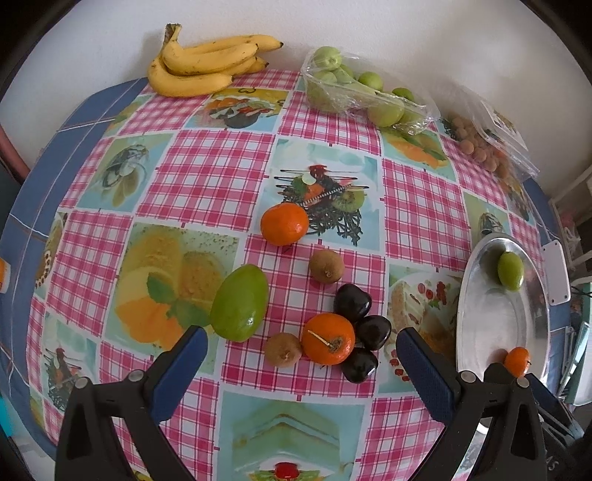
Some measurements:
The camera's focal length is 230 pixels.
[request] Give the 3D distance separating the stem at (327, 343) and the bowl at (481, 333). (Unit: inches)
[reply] 7.5 in
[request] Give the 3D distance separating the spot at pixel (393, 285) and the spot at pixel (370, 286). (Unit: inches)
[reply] 0.9 in
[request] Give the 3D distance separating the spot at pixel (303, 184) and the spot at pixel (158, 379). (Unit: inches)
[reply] 7.8 in
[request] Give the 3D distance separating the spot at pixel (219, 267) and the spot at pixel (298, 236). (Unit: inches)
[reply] 2.7 in
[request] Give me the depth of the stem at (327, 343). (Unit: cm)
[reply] 13.6 cm
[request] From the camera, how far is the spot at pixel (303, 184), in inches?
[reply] 8.3 in
